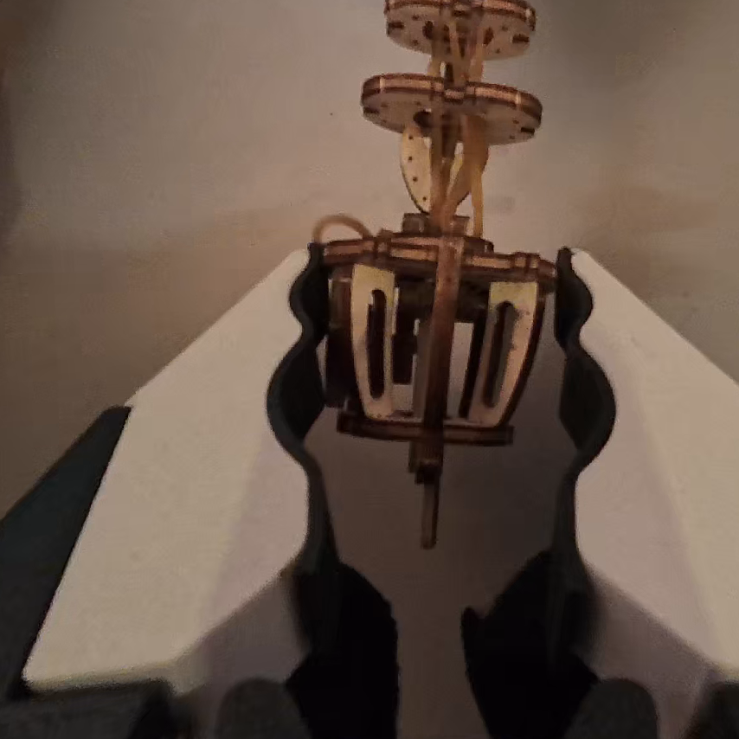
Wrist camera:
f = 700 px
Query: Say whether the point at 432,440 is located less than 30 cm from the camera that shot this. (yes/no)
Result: yes
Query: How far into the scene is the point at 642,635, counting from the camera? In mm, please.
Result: about 65 mm
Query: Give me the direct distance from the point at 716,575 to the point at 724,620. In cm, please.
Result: about 0.5 cm
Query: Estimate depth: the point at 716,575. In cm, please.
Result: about 6.8 cm
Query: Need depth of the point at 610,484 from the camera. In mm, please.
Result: about 78 mm
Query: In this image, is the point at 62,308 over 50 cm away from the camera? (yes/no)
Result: no
